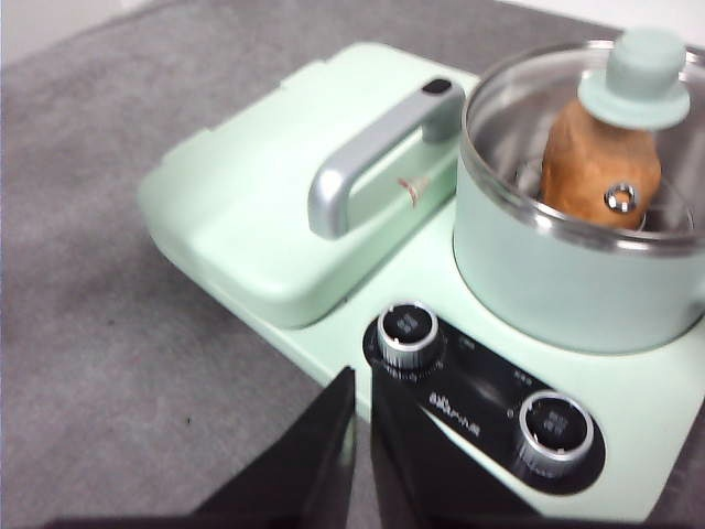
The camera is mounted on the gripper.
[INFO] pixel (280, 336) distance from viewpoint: 29.7 centimetres
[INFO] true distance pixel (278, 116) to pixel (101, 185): 21.8 centimetres
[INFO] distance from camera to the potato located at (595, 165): 24.7 centimetres
